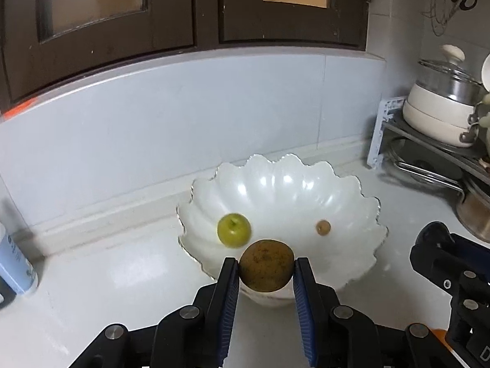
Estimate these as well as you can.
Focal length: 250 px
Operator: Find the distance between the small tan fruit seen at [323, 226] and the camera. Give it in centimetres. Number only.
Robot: 37.5
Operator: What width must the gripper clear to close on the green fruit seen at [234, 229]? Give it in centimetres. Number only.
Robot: 4.8
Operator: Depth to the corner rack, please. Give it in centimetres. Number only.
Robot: 34.7
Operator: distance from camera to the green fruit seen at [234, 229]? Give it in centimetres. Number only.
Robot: 33.7
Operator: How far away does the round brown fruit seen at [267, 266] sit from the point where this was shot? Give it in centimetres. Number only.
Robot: 11.1
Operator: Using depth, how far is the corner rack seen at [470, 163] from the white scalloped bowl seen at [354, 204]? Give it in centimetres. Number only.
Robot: 24.5
